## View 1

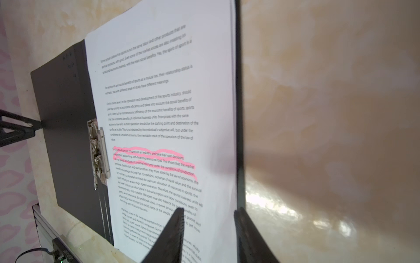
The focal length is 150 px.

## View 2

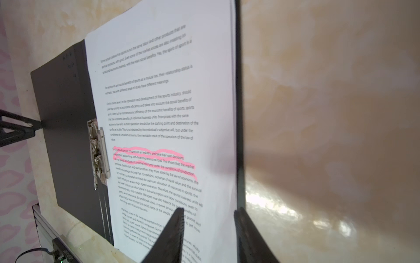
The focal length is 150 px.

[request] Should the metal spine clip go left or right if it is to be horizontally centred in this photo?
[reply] right
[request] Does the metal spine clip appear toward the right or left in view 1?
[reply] left
